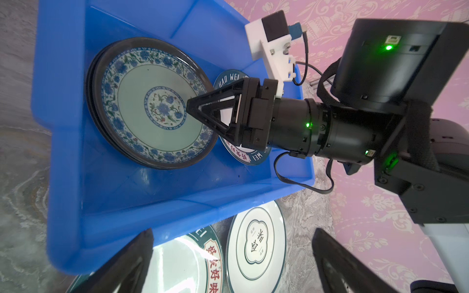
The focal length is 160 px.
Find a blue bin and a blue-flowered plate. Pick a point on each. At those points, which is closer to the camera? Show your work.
Blue bin: pixel (111, 197), depth ≈ 17.4 cm
Blue-flowered plate: pixel (145, 78), depth ≈ 19.8 cm
Depths: 17.4 < 19.8
Closer: blue bin
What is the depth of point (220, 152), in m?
0.290
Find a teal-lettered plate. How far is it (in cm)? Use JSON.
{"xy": [186, 263], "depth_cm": 22.0}
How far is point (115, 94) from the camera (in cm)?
17.0
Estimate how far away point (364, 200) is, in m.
0.635
